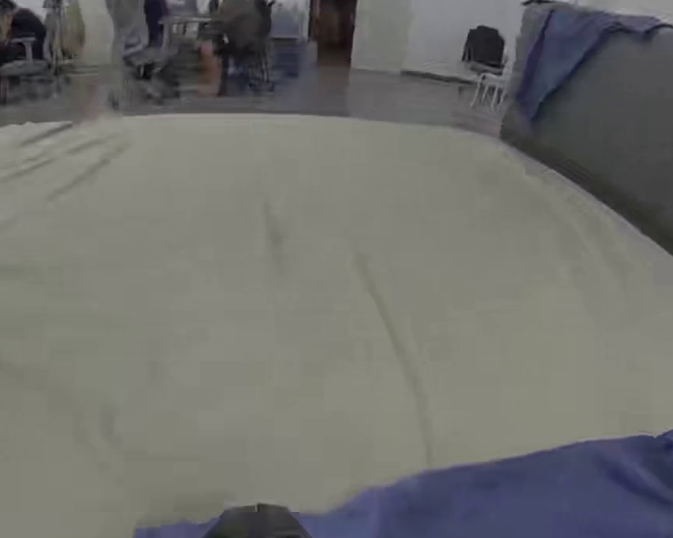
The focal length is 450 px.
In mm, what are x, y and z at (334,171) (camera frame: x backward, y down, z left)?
(-937, -205, 1)

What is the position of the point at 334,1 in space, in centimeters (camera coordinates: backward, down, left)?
(-637.6, -422.9, -13.4)

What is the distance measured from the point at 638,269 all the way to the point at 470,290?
18.47 inches

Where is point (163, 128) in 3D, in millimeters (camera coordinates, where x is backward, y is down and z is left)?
(-1097, -382, 444)

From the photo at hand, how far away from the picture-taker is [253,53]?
159.83 inches

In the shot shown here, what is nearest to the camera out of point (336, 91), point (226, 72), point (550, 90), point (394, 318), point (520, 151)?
point (394, 318)

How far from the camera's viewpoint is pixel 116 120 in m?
1.14

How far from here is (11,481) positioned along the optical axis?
0.848 feet

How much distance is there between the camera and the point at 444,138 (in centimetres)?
137.0

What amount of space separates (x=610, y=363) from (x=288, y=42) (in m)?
5.98

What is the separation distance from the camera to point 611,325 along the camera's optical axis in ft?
1.97

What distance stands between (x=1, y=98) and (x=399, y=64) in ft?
19.75

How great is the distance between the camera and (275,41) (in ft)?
17.91

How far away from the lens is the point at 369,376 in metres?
0.44

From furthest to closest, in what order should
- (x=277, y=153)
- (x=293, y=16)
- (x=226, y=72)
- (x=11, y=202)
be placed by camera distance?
1. (x=293, y=16)
2. (x=226, y=72)
3. (x=277, y=153)
4. (x=11, y=202)

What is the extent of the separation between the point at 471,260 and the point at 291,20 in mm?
6591

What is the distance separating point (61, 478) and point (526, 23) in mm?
1697

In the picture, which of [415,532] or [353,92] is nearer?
[415,532]

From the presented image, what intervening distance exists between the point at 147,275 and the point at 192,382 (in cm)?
19.5

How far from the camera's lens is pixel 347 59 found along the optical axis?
6.97 metres

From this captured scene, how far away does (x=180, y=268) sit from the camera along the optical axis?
550 millimetres

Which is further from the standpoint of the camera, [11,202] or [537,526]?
[11,202]

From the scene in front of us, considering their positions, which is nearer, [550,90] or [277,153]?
[277,153]
